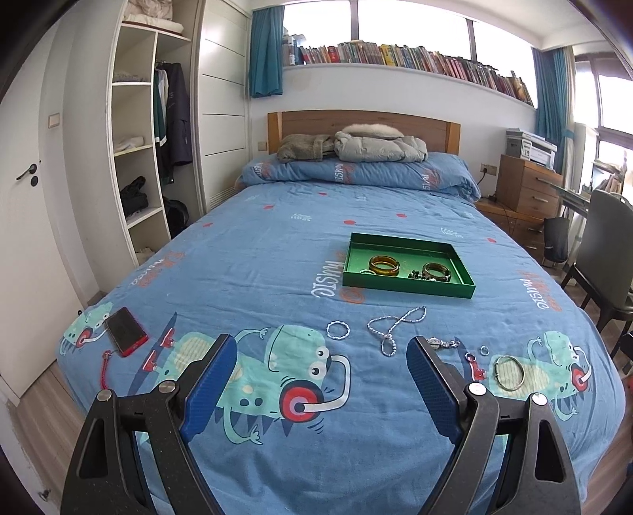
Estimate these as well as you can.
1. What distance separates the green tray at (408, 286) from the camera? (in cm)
Approximately 49.0 centimeters.
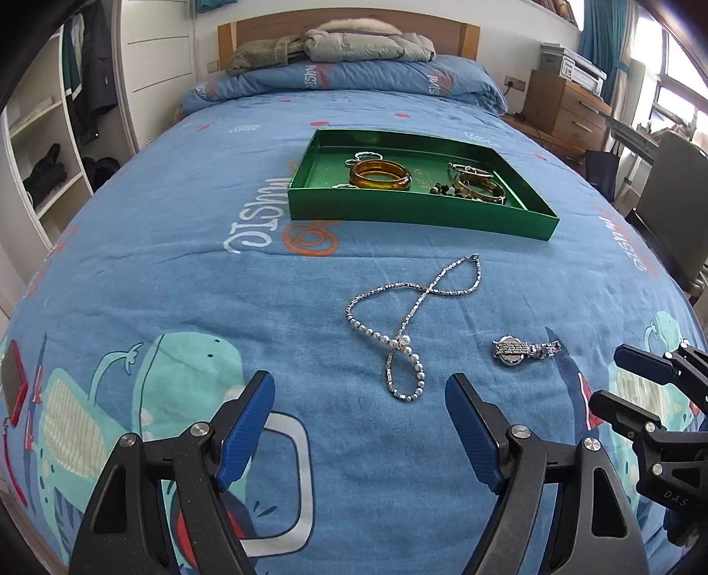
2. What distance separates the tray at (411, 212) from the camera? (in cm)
Approximately 25.1 centimeters.
